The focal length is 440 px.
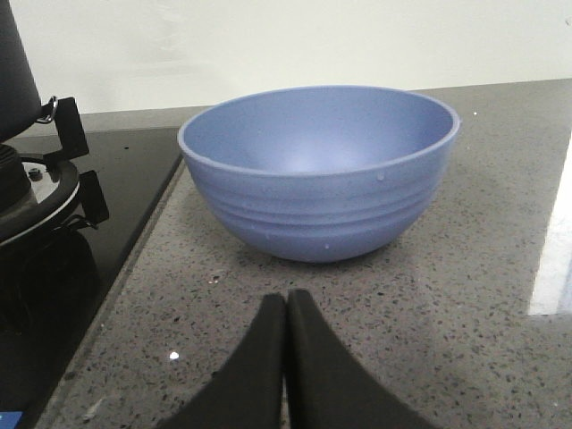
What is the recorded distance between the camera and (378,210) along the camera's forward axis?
19.6cm

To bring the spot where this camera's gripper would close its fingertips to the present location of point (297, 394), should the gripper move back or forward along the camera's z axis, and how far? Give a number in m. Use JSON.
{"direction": "back", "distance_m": 0.034}

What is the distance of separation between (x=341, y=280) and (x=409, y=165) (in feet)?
0.259

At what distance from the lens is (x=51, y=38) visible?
52.8cm

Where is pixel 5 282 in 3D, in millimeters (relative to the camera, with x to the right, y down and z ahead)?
(-157, 43, 245)

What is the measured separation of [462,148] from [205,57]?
13.05 inches

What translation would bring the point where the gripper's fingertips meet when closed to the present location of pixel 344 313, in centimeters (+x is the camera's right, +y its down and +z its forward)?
(2.6, 2.1, 9.5)

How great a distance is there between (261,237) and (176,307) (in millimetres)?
59

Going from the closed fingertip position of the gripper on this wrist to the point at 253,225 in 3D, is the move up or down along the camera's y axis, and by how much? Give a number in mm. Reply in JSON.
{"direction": "up", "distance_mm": 22}

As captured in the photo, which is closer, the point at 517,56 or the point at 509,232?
the point at 509,232

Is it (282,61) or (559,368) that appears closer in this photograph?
(559,368)

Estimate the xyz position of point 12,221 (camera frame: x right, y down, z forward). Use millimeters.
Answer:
(-182, 10, 290)

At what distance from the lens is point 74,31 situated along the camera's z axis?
20.72 inches

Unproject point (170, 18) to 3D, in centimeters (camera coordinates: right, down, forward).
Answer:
(-14.2, -22.3, 52.5)

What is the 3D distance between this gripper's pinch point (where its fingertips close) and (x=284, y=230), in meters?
0.087

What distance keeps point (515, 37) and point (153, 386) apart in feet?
1.905

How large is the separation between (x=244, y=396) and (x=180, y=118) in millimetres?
490

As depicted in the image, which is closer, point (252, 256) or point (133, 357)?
point (133, 357)

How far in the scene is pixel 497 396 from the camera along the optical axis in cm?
16.8

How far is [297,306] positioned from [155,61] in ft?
1.693

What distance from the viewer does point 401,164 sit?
0.182 meters

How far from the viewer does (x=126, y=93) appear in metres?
0.562

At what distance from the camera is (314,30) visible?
54.1 cm

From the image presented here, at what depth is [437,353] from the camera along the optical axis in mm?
187

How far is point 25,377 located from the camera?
18.5cm

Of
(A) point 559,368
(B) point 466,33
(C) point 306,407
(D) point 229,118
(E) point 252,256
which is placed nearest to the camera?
(C) point 306,407

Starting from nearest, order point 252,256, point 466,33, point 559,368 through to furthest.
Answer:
1. point 559,368
2. point 252,256
3. point 466,33
